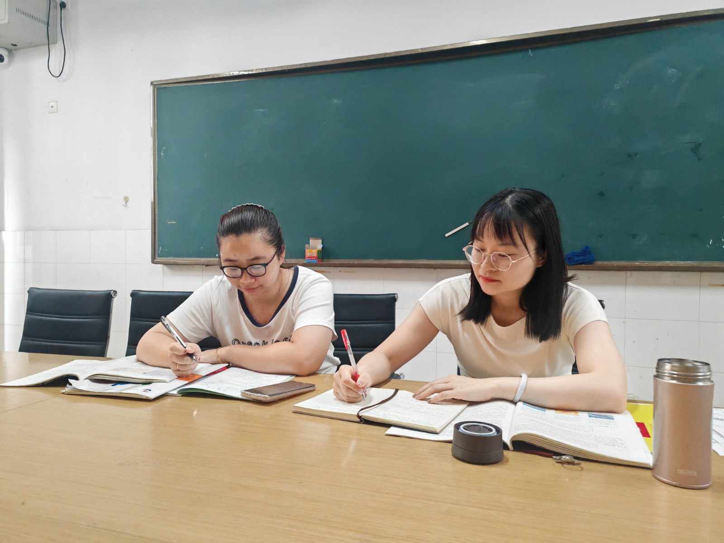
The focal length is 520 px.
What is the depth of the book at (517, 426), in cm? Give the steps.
Opposite edges: (391, 426), (652, 458)
True size parallel to the image plane ~ 46.8 cm
Size in the image = sqrt((652 - 391)**2 + (458 - 426)**2) = 263 px
Depth = focal length * true size / size in the image = 520 * 46.8 / 263 = 92.5 cm
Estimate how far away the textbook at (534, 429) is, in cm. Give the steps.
Opposite edges: (387, 429), (652, 461)
True size parallel to the image plane ~ 47.6 cm
Size in the image = sqrt((652 - 387)**2 + (461 - 429)**2) = 267 px
Depth = focal length * true size / size in the image = 520 * 47.6 / 267 = 92.7 cm
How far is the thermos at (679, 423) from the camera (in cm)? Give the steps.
Opposite edges: (684, 359), (682, 487)
True size parallel to the image plane ~ 16.9 cm
Size in the image = sqrt((684 - 682)**2 + (487 - 359)**2) = 128 px
Depth = focal length * true size / size in the image = 520 * 16.9 / 128 = 68.7 cm
